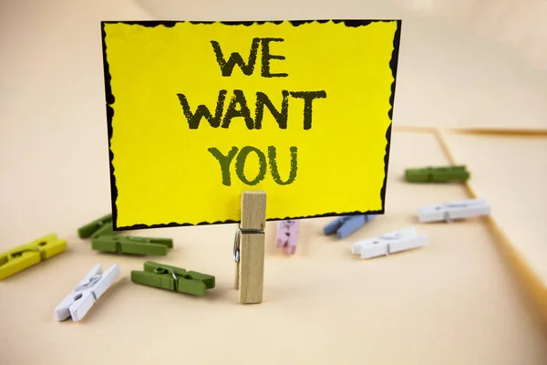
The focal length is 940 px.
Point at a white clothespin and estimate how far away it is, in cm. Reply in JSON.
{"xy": [389, 243], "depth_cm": 31.1}
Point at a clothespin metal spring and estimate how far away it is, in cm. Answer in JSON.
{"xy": [238, 239], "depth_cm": 27.8}
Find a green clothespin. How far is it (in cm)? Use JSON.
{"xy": [173, 278], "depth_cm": 28.2}
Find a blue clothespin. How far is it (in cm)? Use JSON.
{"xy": [346, 224], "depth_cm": 32.5}
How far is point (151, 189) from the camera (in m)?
0.272
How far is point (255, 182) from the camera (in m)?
0.276
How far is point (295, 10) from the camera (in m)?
0.435
